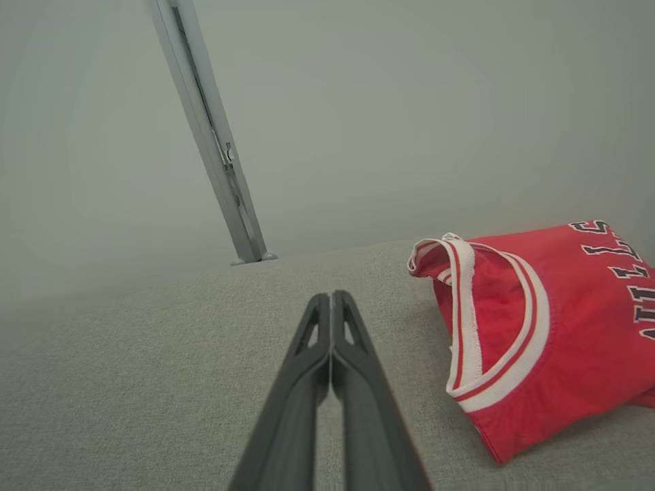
[request] What's the depth of the garment near x=573, y=335 in this frame, in m?
[reply] 0.210 m
[request] Checking: how far is the point at x=251, y=373 from my camera right now, in m?
[reply] 0.291 m
[request] distance from the garment near x=573, y=335 to the point at x=37, y=449, in m?
[reply] 0.419 m
[request] Find the depth of the point at x=428, y=105. Measure in m.
[reply] 0.658 m
